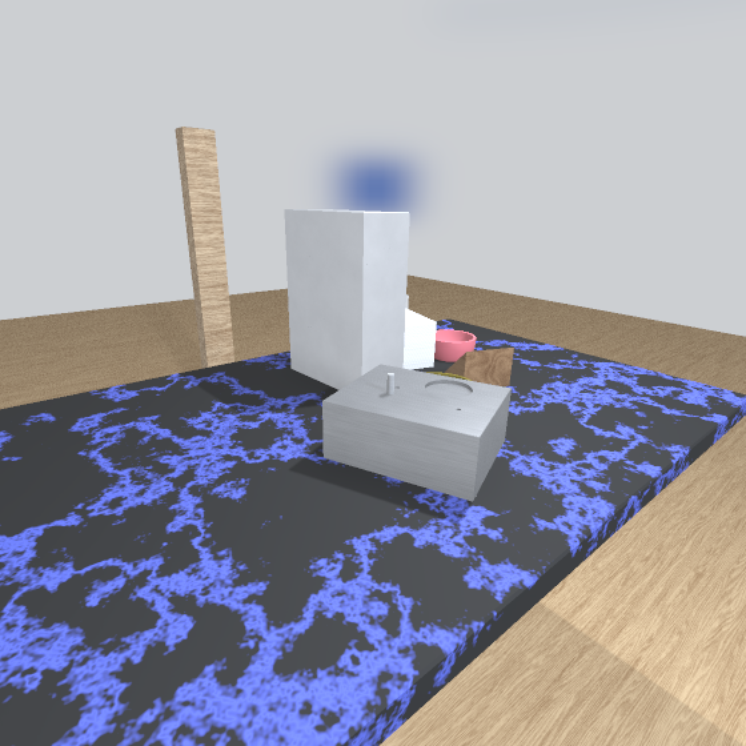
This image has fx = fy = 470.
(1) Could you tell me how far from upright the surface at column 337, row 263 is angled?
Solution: 0°
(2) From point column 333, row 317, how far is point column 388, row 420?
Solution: 24 cm
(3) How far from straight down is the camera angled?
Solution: 70°
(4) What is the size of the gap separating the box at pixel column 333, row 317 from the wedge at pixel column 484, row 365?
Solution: 7 cm
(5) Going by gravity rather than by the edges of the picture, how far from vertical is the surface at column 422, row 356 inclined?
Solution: 0°
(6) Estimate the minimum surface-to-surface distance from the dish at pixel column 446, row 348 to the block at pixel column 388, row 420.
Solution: 23 cm
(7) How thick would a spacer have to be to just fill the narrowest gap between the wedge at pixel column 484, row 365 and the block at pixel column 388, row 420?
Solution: 12 cm
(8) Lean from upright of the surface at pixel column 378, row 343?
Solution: 0°
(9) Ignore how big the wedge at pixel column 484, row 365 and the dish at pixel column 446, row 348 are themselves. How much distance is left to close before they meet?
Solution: 5 cm
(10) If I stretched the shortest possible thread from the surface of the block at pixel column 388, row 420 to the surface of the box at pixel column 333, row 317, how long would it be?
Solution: 4 cm
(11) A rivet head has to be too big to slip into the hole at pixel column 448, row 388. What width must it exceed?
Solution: 5 cm
